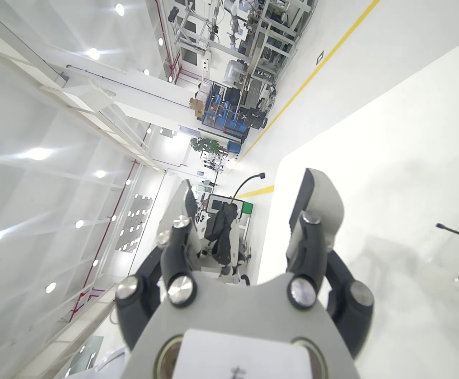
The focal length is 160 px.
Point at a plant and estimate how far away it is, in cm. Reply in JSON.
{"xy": [199, 145], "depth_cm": 613.3}
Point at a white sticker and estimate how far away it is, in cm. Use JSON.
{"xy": [208, 354], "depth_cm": 4.5}
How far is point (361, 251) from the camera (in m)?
0.246
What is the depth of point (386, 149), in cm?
25.6
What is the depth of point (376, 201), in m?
0.249
